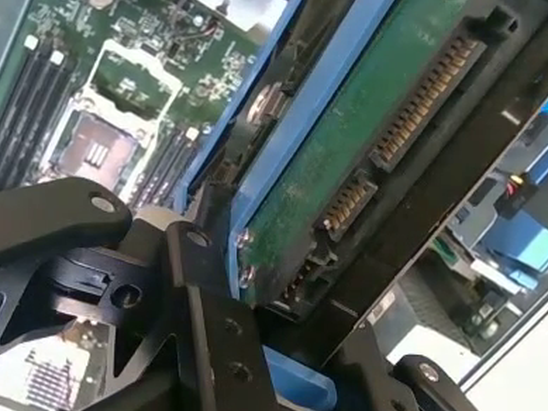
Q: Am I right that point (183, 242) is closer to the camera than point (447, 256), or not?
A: yes
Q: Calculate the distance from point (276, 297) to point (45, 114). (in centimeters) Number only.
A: 40.6
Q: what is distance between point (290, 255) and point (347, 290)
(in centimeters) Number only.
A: 1.3
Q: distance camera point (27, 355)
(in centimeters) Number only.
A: 57.3
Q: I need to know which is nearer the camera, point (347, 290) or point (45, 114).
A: point (347, 290)
